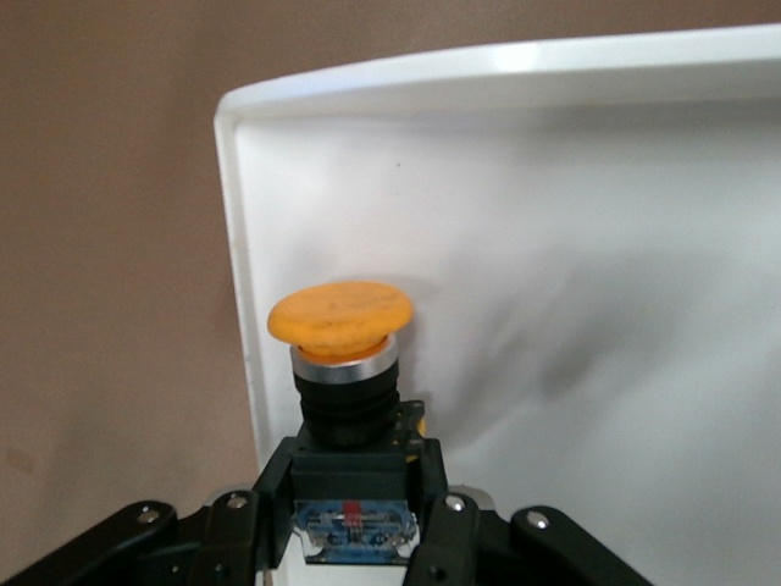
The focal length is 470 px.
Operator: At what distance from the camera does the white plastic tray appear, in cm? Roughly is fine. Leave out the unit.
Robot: 14
